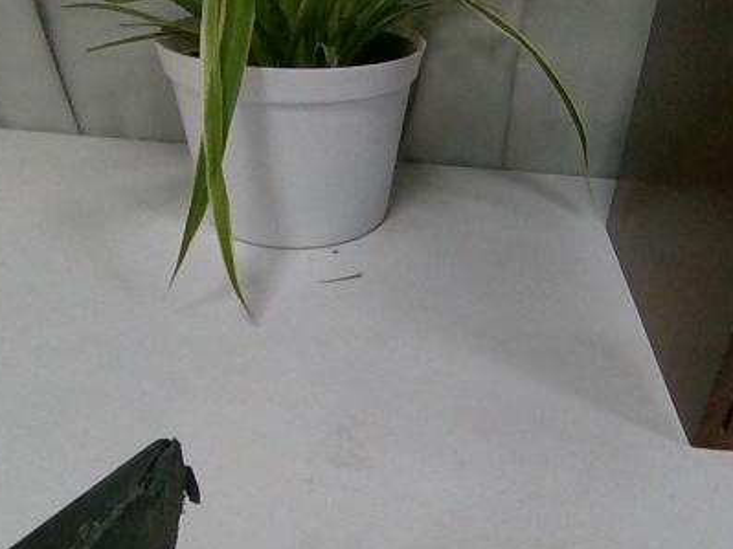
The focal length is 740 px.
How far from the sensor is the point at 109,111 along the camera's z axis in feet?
2.369

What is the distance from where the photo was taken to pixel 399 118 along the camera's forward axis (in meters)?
0.545

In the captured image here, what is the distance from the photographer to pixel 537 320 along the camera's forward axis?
0.474 meters

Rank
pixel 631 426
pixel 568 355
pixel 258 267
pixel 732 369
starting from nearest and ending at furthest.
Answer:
pixel 732 369
pixel 631 426
pixel 568 355
pixel 258 267

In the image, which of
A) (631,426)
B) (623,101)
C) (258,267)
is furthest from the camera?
(623,101)

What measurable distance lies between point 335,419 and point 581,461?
0.128m

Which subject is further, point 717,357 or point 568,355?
point 568,355

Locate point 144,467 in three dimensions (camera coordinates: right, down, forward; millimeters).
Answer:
(-27, 24, 89)

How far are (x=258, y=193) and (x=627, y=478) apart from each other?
12.10 inches

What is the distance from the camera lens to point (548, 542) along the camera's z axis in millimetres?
311

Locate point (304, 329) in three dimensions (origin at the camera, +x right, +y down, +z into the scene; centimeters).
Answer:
(-3.8, 3.5, 45.8)

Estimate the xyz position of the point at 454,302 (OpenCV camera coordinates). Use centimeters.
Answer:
(6.0, 1.9, 49.2)

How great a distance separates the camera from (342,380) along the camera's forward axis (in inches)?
16.23

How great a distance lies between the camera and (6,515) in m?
0.327

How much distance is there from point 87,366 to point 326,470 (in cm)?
16.2

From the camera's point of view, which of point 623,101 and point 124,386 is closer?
point 124,386

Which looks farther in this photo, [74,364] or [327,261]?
[327,261]

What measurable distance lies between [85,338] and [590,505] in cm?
30.3

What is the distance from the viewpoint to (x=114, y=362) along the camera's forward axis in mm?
426

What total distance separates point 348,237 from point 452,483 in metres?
0.257

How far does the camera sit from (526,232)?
58.6cm

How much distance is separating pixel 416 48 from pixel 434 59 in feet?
0.336

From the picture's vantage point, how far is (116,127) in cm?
73.1
